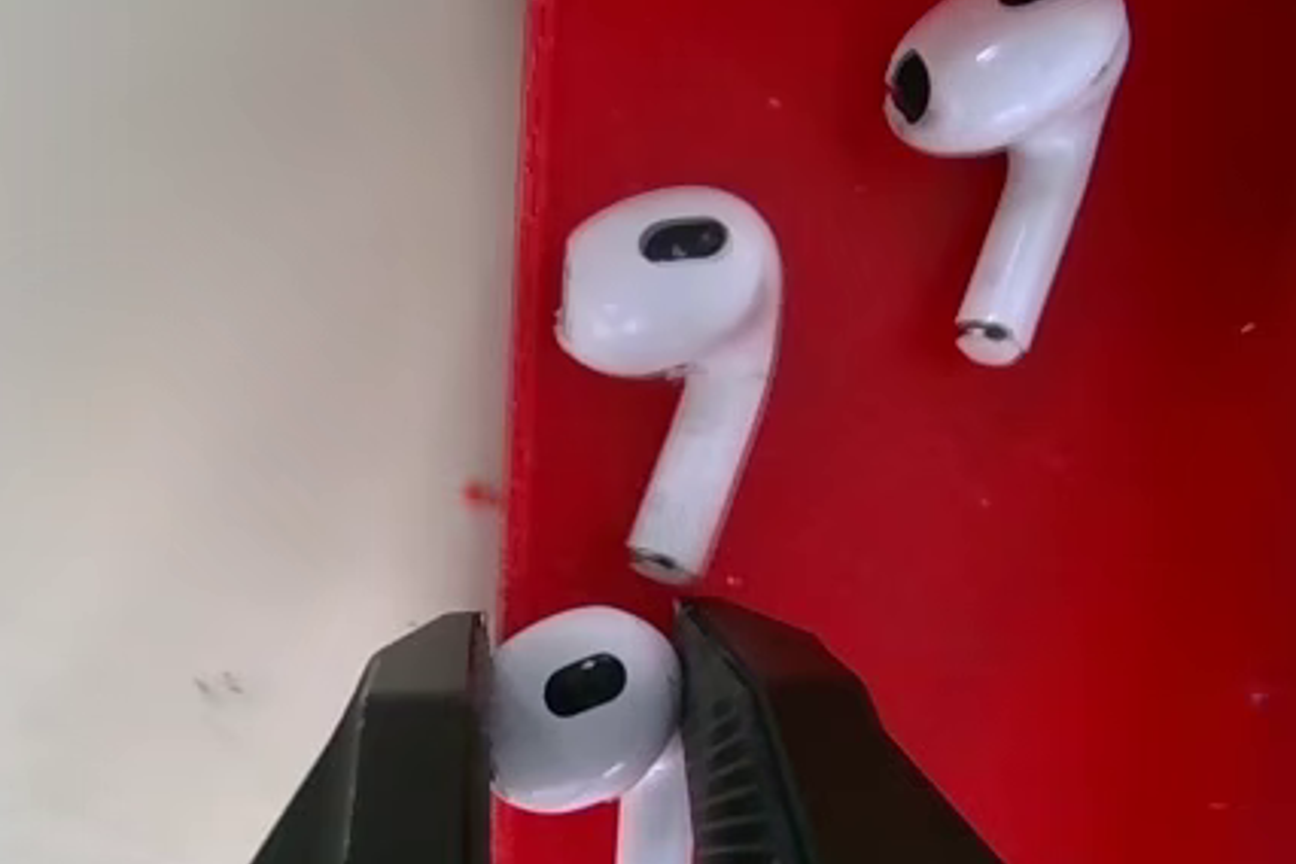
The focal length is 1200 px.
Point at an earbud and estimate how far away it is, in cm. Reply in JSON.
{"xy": [1014, 62], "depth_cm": 9.5}
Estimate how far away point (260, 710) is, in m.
0.116
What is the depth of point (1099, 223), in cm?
11.0
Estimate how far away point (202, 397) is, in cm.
11.2
